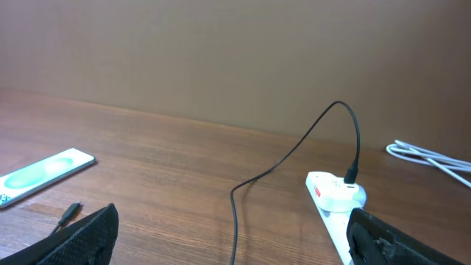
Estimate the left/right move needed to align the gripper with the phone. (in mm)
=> Something like 314 millimeters left.
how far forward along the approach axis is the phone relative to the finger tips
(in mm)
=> 213 millimeters along the approach axis.
